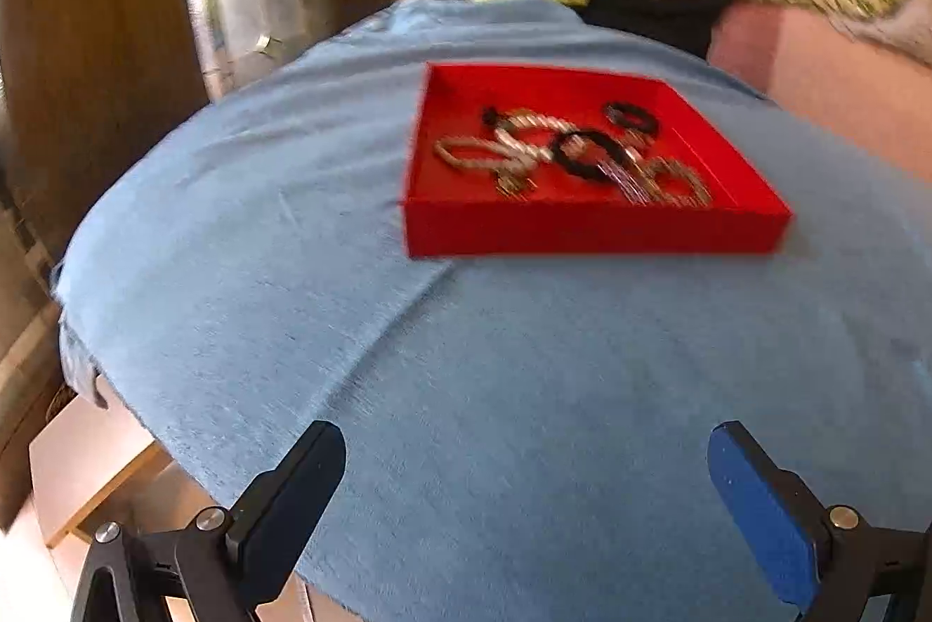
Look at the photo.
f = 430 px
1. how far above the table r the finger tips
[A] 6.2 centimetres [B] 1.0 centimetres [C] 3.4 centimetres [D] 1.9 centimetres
[C] 3.4 centimetres
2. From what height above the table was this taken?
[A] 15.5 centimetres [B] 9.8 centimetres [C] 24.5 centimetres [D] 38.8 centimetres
[A] 15.5 centimetres
